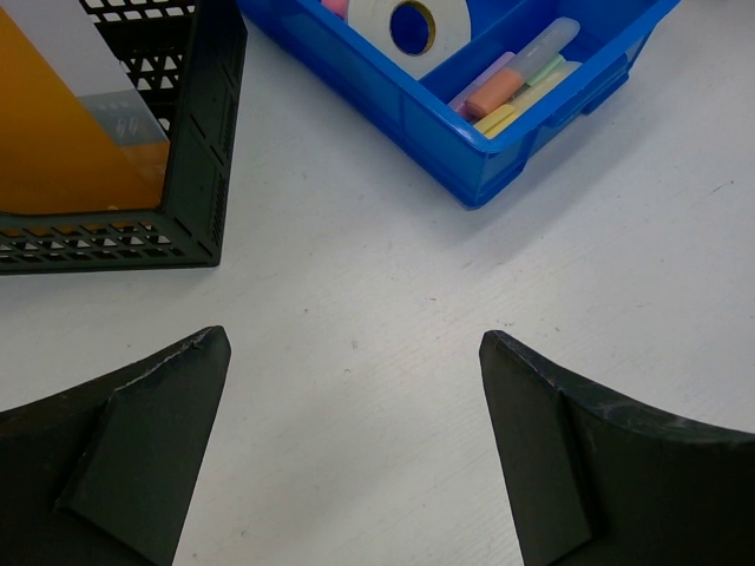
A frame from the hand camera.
Quick one: tapping the orange-capped highlighter at <536, 56> to move it farther from the tape roll at <418, 32>. left or right side, as seen in the image?
left

Looking through the camera, which side of the tape roll at <418, 32> does the orange-capped highlighter at <536, 56> not sit on, right or left?
left

